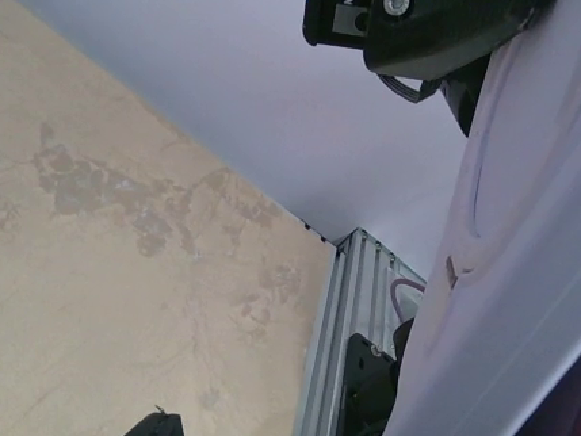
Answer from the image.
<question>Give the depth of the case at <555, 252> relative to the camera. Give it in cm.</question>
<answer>I'd say 5.9 cm.</answer>
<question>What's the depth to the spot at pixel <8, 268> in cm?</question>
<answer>That's 40.3 cm.</answer>
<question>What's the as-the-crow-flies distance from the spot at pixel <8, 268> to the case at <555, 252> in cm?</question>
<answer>Around 42.5 cm.</answer>
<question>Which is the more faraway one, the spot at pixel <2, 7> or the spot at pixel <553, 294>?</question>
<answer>That's the spot at pixel <2, 7>.</answer>
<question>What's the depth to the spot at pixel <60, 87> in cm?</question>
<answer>I'd say 58.3 cm.</answer>
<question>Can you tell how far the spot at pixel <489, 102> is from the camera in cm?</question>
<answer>The depth is 10.6 cm.</answer>
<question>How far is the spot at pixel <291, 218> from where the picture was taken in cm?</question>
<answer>It's roughly 72.0 cm from the lens.</answer>
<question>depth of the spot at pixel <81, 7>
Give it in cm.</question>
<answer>68.3 cm, roughly.</answer>
